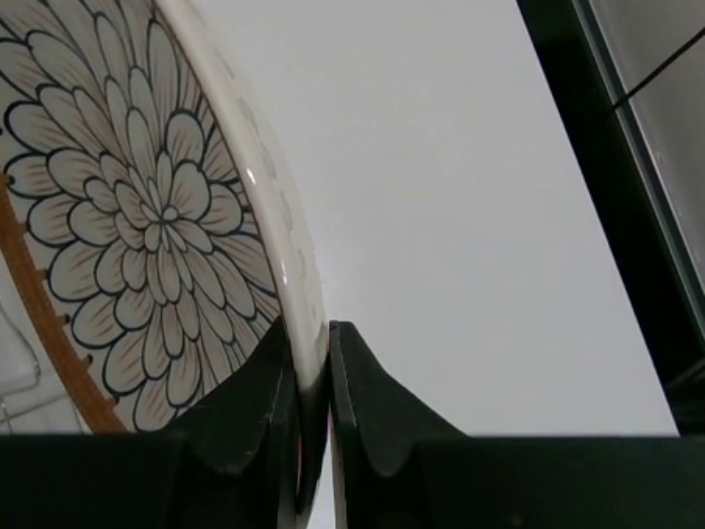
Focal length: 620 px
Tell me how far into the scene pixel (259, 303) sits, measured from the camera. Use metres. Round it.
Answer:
The camera is 0.18 m from pixel (259, 303).
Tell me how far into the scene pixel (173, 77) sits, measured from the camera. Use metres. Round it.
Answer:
The camera is 0.16 m from pixel (173, 77).
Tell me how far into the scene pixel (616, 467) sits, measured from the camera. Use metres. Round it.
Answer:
The camera is 0.03 m from pixel (616, 467).
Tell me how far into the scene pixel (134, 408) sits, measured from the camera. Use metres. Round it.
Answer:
The camera is 0.23 m from pixel (134, 408).
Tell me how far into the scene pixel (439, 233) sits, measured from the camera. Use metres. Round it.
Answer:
The camera is 0.47 m from pixel (439, 233).
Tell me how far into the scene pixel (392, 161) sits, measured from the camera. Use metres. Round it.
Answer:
The camera is 0.46 m from pixel (392, 161).
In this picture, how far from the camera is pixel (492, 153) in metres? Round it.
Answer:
Its depth is about 0.51 m.
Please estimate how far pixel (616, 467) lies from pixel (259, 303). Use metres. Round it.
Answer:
I get 0.15 m.
